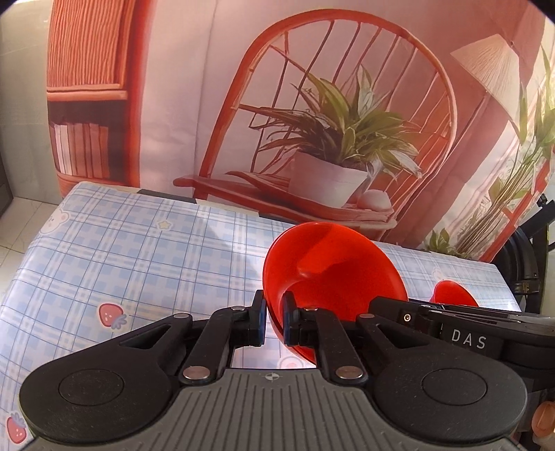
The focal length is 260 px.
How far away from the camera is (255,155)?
382 mm

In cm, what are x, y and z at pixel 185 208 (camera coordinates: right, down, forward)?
(-11.0, -3.3, 31.8)

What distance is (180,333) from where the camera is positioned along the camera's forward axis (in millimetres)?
79

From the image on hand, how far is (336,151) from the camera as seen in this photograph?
14.86 inches

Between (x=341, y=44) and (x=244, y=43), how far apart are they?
123mm

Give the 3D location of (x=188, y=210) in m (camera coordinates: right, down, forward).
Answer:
(-0.106, -0.030, 0.316)

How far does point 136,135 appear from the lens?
33.0 centimetres

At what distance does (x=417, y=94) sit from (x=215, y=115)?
30.0cm

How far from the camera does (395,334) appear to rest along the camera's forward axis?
7.8 centimetres

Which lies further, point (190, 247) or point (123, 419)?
point (190, 247)

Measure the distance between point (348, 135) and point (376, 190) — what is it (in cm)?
13.1

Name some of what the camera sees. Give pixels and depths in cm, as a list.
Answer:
- blue plaid tablecloth [138, 249]: 24.7 cm

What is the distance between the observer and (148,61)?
25.6 cm

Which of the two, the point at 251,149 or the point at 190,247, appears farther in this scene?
the point at 251,149

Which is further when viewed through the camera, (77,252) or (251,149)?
(251,149)

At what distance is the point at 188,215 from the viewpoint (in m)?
0.308

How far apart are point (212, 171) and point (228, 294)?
0.226 meters

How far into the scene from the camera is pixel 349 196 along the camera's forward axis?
0.441 m
